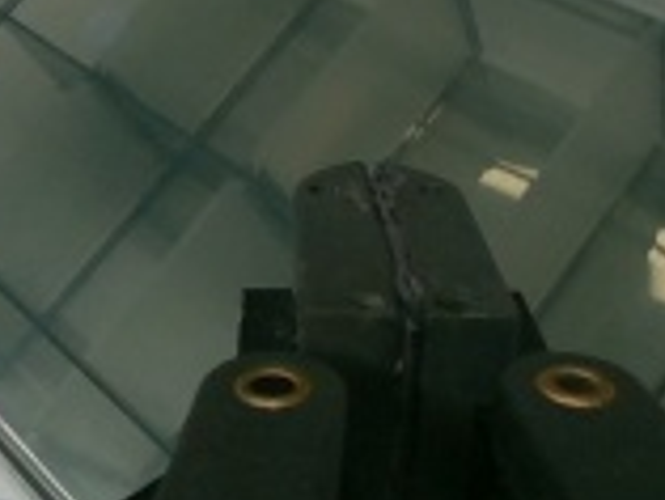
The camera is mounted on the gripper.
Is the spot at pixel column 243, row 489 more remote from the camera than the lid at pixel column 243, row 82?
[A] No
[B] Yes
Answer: [A] No
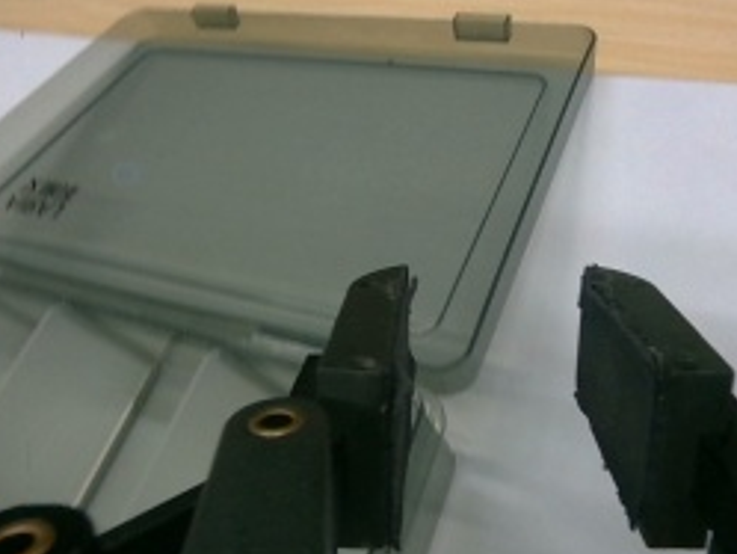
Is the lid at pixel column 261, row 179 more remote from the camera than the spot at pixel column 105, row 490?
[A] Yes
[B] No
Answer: [A] Yes
